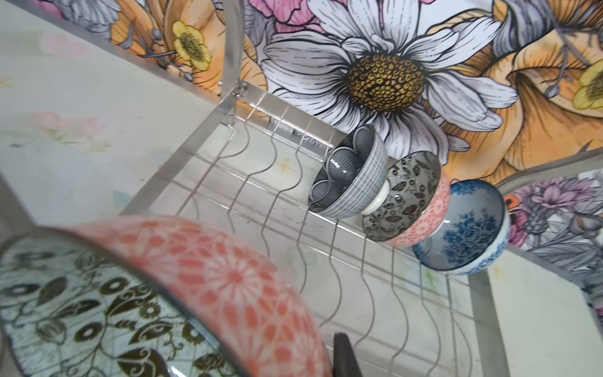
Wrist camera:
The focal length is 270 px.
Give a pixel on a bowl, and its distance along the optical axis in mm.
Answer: x=134, y=316, 120 millimetres
